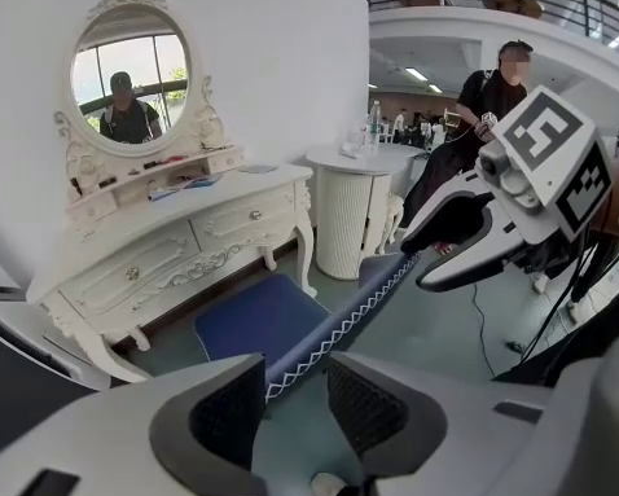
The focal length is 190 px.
Which of these two is further from the camera: pixel <358, 251>, pixel <272, 431>? Answer in a sentence. Of pixel <358, 251> and pixel <272, 431>, the one with the larger depth is pixel <358, 251>.
Which has more distance from the camera: pixel <254, 365> or pixel <260, 323>? Answer in a sentence. Of pixel <260, 323> and pixel <254, 365>, the one sitting further away is pixel <260, 323>.
For the log: distance between pixel <426, 345> and pixel <272, 431>? A rough figure will do. Answer in a sentence. Measured point to point, pixel <426, 345> and pixel <272, 431> are 869 mm apart.
How much distance separates the camera from pixel <426, 345>? A rough figure will do. Answer in a sentence. The distance from the camera to pixel <426, 345> is 893 mm.
checking depth order, pixel <292, 130> or pixel <365, 84> nearer the camera? Answer in a sentence. For pixel <292, 130> versus pixel <365, 84>, closer to the camera is pixel <292, 130>.
So how far is pixel <254, 365> from pixel <358, 251>? A rough figure will do. Answer in a sentence. The actual distance between pixel <254, 365> and pixel <358, 251> is close to 1104 mm.
Give an estimate of the distance between pixel <260, 323> and pixel <365, 84>. A rough figure will do. Answer in a sentence. Taking depth into account, pixel <260, 323> and pixel <365, 84> are 1989 mm apart.
